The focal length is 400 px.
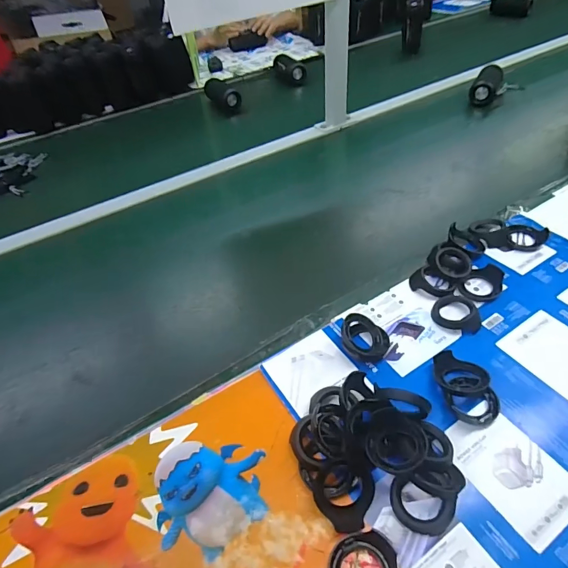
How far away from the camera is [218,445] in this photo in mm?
463

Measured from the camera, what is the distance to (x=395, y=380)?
0.51 metres

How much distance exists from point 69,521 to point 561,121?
4.204 ft

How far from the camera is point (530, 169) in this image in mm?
852

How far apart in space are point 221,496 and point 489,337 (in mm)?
400

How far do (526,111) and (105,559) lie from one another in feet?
4.27

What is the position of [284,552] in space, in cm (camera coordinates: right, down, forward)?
(0.0, 26.2, 38.9)

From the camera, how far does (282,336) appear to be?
57.6 cm

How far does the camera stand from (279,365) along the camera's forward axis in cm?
53.5

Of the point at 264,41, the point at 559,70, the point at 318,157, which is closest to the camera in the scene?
the point at 318,157

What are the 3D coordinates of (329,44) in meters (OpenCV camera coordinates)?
(0.108, -0.569, 0.946)

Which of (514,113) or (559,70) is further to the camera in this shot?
(559,70)

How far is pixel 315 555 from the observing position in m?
0.38

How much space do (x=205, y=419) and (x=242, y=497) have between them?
0.339 ft

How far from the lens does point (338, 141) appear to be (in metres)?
1.10

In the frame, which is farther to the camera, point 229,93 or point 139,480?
point 229,93

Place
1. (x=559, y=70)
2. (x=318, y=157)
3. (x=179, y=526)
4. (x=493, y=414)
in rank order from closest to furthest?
(x=179, y=526), (x=493, y=414), (x=318, y=157), (x=559, y=70)

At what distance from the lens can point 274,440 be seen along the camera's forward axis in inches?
18.32

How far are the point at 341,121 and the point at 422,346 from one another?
0.73m

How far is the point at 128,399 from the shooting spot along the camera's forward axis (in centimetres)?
64.2

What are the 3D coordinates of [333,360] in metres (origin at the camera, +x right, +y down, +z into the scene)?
(0.066, 0.103, 0.536)

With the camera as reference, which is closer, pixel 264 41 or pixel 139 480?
pixel 139 480

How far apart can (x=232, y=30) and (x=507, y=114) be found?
3.786 feet
